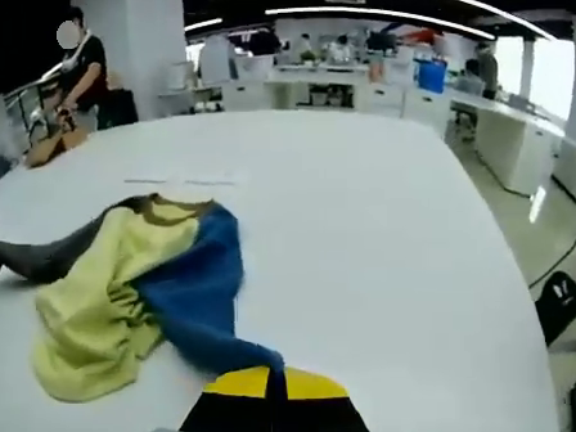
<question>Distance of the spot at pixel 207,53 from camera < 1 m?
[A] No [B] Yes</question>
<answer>[A]</answer>
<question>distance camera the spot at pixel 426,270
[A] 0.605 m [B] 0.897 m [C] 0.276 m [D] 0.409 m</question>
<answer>[C]</answer>
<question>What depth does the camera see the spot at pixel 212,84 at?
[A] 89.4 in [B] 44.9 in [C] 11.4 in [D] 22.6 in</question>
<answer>[A]</answer>
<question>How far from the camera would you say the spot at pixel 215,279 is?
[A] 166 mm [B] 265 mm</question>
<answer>[B]</answer>
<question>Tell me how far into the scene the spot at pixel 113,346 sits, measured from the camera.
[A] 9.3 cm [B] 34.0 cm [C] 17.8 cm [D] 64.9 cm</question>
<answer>[C]</answer>
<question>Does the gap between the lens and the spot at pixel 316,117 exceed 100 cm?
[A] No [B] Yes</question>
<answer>[A]</answer>
